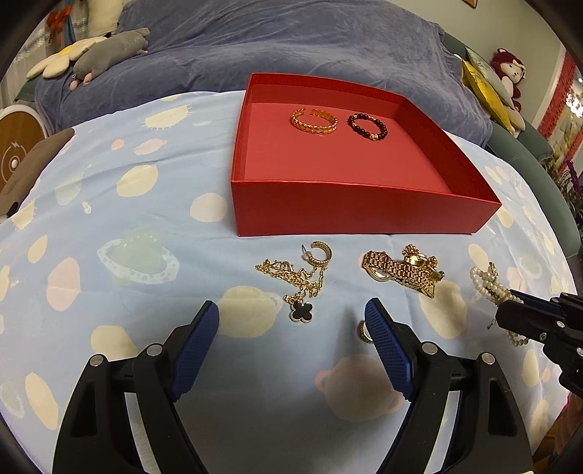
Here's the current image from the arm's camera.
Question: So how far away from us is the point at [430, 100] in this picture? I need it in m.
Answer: Close to 0.654 m.

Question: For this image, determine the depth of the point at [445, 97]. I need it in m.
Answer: Roughly 0.669 m from the viewpoint.

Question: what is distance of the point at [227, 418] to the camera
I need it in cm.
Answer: It's about 8.7 cm away.

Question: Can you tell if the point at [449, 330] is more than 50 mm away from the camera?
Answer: Yes

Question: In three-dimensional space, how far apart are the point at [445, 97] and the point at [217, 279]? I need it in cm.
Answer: 112.9 cm

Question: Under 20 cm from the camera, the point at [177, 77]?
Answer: No

